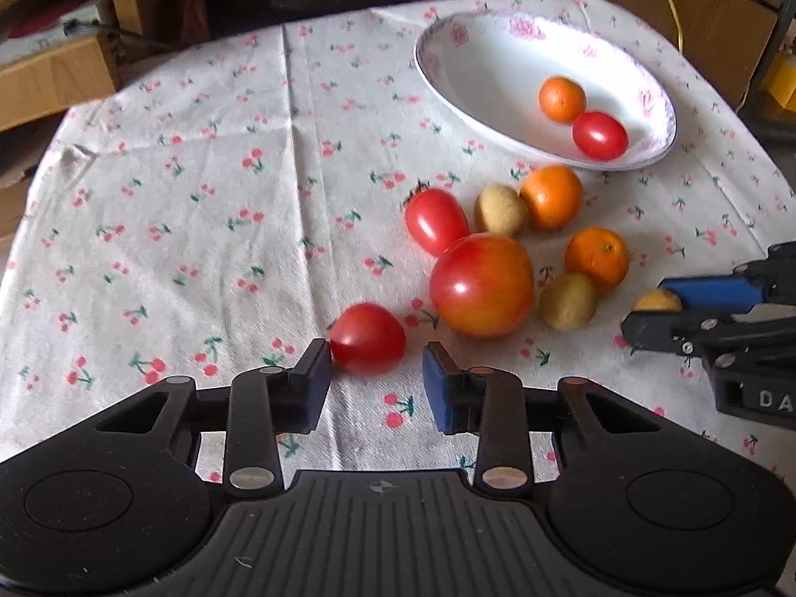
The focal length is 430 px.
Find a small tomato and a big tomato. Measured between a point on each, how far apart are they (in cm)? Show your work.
Small tomato: pixel (367, 338), depth ≈ 14.0 cm
Big tomato: pixel (482, 283), depth ≈ 14.9 cm
Offset across the image ≈ 4.4 cm
Depth offset = 14.9 − 14.0 = 0.9 cm
Straight-line distance = √(offset across the image² + depth offset²) = √(4.4² + 0.9²) = 4.5 cm
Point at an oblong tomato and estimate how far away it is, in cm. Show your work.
Position in the image: (436, 221)
Edge pixels: (410, 237), (457, 202)
Size in pixels = √((457 − 410)² + (237 − 202)²) = 59 px
True size ≈ 2.6 cm
Distance from the camera = focal length × true size ÷ size in pixels = 430 × 2.6 ÷ 59 = 18.9 cm
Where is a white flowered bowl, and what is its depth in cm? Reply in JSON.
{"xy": [439, 55], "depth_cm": 25.9}
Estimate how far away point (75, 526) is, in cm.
4.1
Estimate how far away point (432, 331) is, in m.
0.17
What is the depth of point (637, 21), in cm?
32.8
